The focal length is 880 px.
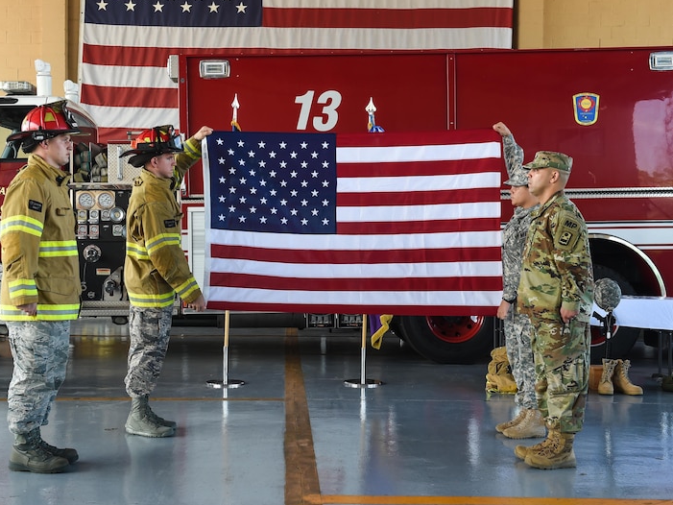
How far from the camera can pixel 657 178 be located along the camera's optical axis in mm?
8761

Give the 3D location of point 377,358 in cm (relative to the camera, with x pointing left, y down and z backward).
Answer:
(-46, 118, -974)

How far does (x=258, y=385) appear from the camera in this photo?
7.86 m

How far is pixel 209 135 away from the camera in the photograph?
733 centimetres

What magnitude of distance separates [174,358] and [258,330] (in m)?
3.18

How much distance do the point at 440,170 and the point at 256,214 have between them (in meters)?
1.59

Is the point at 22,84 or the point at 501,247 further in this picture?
the point at 22,84

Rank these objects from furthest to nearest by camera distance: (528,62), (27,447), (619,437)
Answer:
(528,62), (619,437), (27,447)

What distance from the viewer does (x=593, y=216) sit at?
8.76 metres

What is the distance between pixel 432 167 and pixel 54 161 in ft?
11.0

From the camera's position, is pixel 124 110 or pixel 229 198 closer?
pixel 229 198

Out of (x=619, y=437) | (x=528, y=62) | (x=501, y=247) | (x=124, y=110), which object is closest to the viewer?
(x=619, y=437)

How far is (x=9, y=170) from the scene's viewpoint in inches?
344

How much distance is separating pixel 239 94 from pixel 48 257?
4.18 metres

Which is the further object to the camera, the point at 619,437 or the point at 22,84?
the point at 22,84

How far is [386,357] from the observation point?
9.81 m

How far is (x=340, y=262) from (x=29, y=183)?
124 inches

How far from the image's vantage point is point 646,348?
11193 millimetres

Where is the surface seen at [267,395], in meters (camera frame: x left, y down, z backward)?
(0.58, 1.20, -7.38)

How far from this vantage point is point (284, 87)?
8.76m

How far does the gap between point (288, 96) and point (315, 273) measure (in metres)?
2.20

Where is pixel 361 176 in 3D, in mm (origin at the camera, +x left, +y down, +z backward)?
(-212, -650, -7485)

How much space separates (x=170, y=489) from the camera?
4658 mm
